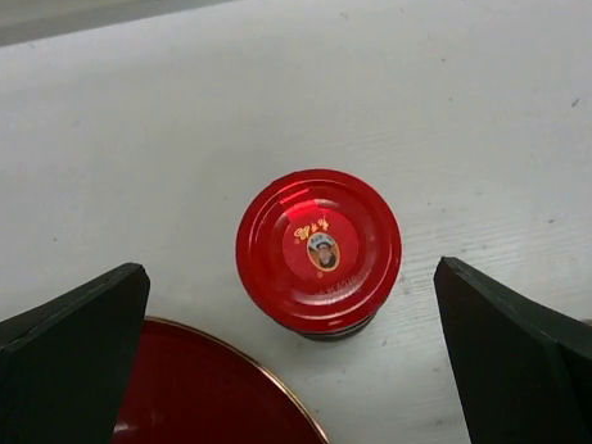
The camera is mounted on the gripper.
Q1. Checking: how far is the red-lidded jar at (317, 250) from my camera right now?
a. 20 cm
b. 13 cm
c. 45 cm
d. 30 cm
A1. a

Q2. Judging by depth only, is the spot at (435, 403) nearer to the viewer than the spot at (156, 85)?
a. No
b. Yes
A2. b

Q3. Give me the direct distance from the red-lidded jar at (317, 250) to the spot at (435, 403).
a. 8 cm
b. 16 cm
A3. b

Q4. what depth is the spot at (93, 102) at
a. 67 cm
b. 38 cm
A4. b

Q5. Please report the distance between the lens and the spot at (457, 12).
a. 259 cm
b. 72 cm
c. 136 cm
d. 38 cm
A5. d

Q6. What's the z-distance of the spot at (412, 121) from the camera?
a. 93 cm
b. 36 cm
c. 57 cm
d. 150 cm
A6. b

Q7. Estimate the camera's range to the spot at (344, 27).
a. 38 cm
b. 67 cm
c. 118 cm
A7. a

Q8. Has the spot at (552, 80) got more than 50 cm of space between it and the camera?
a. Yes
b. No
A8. b

